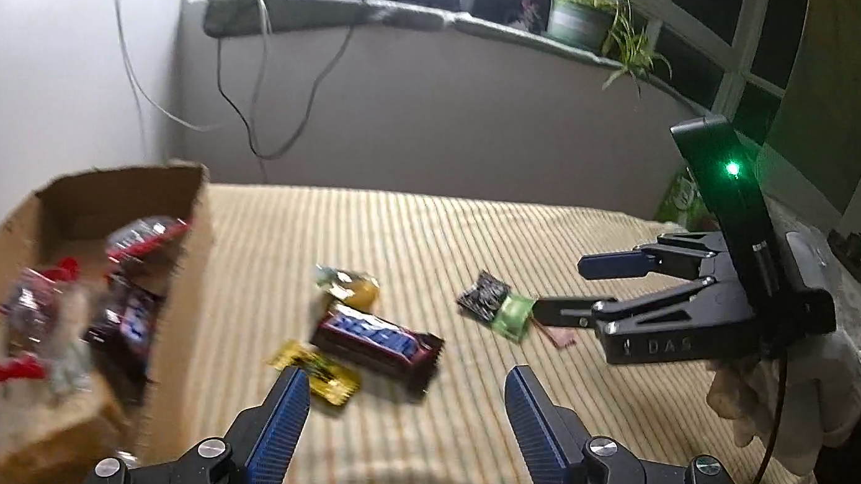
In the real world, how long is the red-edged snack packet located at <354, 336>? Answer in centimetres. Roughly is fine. 7
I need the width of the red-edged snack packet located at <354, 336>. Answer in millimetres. 29
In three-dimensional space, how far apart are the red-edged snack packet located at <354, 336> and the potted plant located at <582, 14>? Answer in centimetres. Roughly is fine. 79
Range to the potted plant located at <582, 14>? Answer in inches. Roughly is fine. 23
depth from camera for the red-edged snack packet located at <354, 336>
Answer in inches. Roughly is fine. 8
